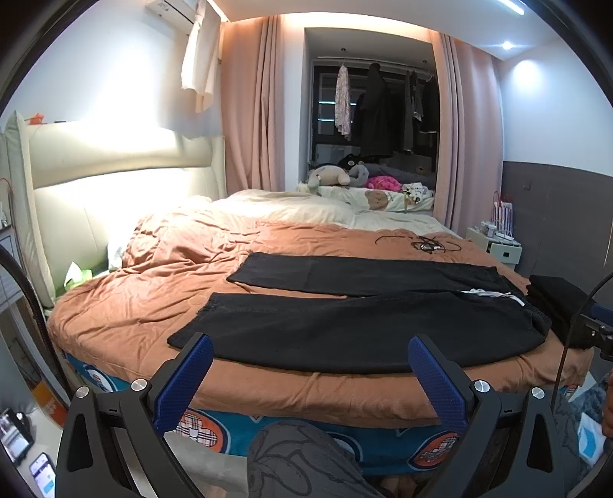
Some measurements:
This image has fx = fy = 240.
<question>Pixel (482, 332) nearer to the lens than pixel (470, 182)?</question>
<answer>yep</answer>
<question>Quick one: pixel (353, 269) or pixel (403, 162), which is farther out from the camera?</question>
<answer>pixel (403, 162)</answer>
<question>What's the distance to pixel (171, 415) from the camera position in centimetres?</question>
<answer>6.5</answer>
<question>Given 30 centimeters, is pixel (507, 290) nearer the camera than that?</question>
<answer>nope</answer>
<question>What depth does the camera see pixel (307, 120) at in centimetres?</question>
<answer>183.8</answer>
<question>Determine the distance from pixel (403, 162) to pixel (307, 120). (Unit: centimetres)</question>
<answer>117.5</answer>
